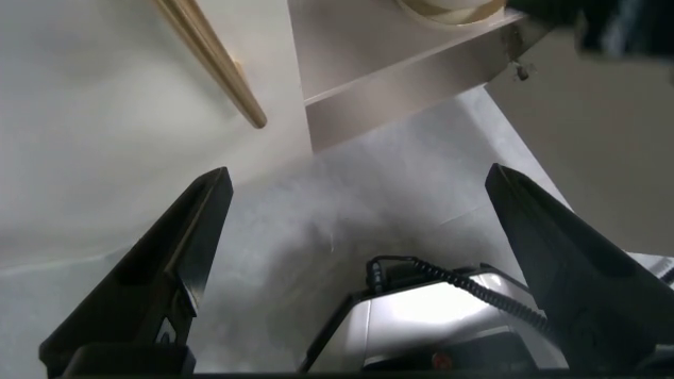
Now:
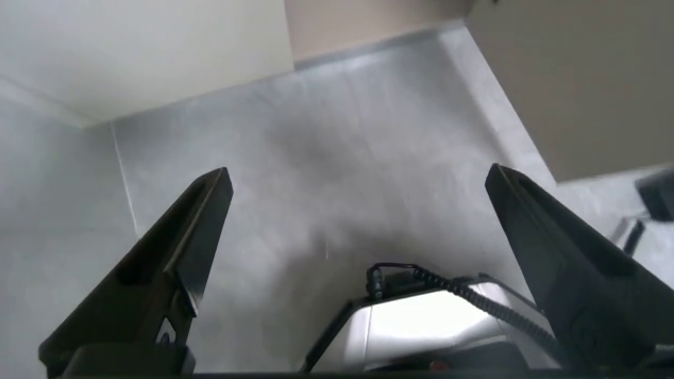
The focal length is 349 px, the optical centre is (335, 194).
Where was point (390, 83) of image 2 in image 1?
[411, 149]
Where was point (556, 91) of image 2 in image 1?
[587, 167]
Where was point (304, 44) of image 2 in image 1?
[324, 130]
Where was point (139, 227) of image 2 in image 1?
hidden
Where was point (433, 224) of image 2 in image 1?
hidden
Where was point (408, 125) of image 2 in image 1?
[432, 190]
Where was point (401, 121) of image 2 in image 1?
[424, 187]
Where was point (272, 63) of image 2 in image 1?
[294, 166]
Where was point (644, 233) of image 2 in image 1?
out of view
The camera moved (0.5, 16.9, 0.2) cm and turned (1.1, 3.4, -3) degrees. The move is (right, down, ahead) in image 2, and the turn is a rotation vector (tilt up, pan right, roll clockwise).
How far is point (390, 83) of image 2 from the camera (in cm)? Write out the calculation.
In image 1: (411, 149)
Lens distortion: small
Without the rotation = (411, 149) rotated by (-1.1, -3.4, 3) degrees = (391, 160)
Disparity in y = 160 − 83 = 77 px
Pixels from centre = 160 − 194 = -34 px
Depth = (focal length × move down − pixels from centre × move ahead) ÷ disparity = (349 × 16.9 − (-34) × 0.2) ÷ 77 = (5898.1 − (-6.8)) ÷ 77 = 5904.9 ÷ 77 = 76.7 cm
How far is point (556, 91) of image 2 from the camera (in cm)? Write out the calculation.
In image 1: (587, 167)
Lens distortion: small
Without the rotation = (587, 167) rotated by (-1.1, -3.4, 3) degrees = (557, 187)
Disparity in y = 187 − 91 = 96 px
Pixels from centre = 187 − 194 = -7 px
Depth = (focal length × move down − pixels from centre × move ahead) ÷ disparity = (349 × 16.9 − (-7) × 0.2) ÷ 96 = (5898.1 − (-1.4)) ÷ 96 = 5899.5 ÷ 96 = 61.5 cm
